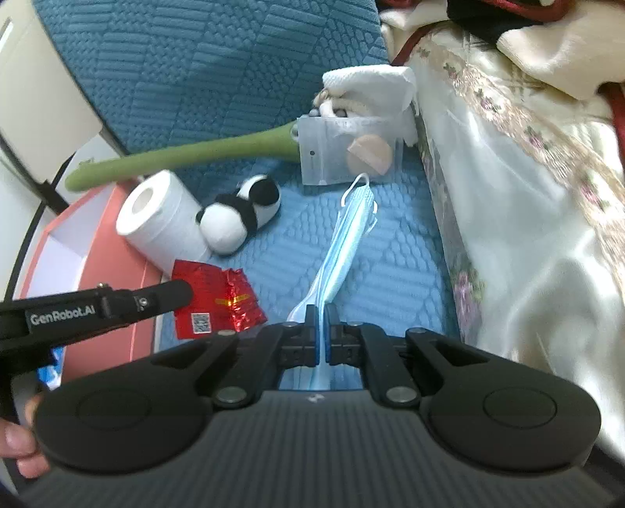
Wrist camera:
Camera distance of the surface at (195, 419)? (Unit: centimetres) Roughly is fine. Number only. 5
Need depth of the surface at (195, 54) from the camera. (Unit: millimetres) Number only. 250
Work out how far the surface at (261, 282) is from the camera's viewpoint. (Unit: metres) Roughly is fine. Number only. 0.30
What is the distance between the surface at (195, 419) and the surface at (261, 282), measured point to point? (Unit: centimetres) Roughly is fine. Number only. 26
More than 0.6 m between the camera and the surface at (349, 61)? no
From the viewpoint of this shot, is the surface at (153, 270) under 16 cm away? no
